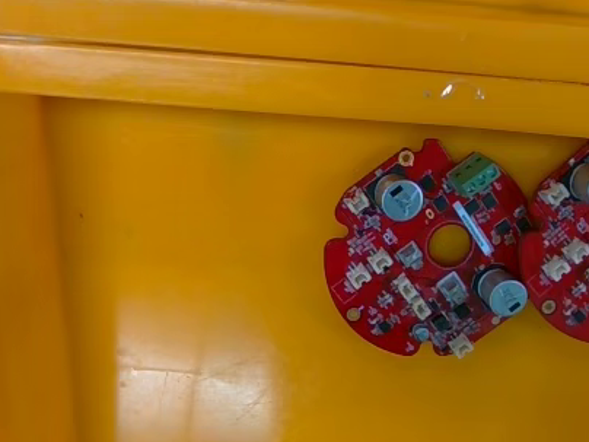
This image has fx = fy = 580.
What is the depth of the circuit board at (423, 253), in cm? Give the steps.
Physical size: about 8.6 cm
Edges: (392, 352), (453, 162)
Apparent size = sqrt((453 - 392)^2 + (352 - 162)^2) = 200 px
Distance = focal length * physical size / apparent size = 580 * 8.6 / 200 = 24.9 cm
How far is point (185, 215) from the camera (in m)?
0.25
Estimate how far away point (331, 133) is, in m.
0.23
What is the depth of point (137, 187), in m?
0.24
